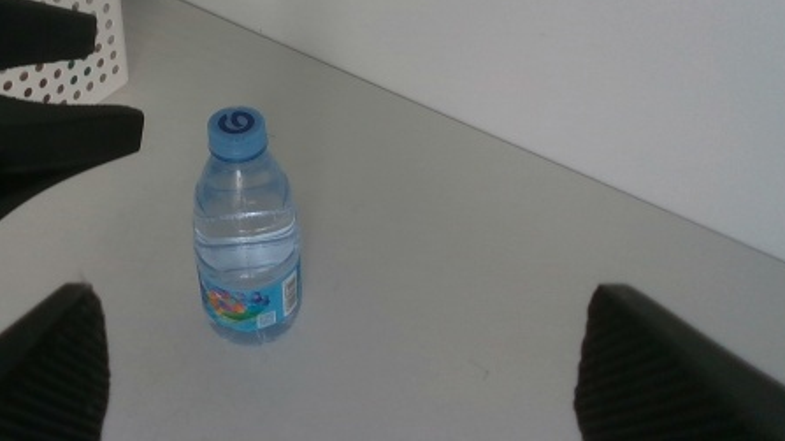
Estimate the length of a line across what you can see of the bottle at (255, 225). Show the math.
Actual span ≈ 6.0 cm
Edge pixels: (194, 225), (297, 225)
Apparent span = 297 - 194 = 103 px
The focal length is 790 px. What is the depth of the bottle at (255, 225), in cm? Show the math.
Distance = focal length × actual span / apparent span = 790 × 6.0 / 103 = 46.0 cm
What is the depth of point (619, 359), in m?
0.105
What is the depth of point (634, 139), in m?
0.599
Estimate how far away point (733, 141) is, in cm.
54.9
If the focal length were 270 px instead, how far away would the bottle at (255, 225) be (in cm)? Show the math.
Distance = focal length × actual span / apparent span = 270 × 6.0 / 103 = 15.7 cm
